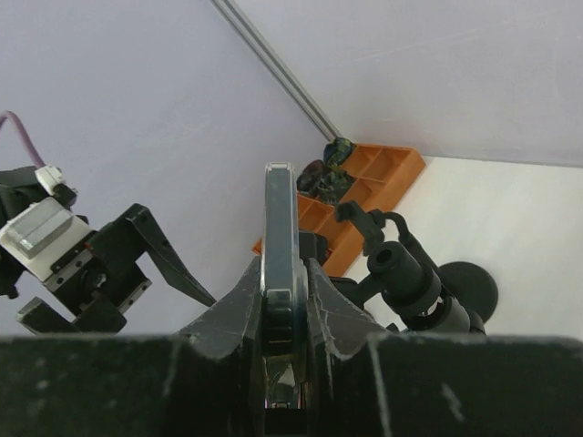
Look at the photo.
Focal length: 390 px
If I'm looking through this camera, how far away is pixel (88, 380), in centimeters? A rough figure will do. 3
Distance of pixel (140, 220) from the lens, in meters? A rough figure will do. 0.37
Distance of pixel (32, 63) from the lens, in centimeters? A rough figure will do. 71
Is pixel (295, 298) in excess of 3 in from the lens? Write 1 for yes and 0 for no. 1
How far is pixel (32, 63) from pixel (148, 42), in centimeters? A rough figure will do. 21
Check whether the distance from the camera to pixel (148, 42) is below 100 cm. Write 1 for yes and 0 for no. 1
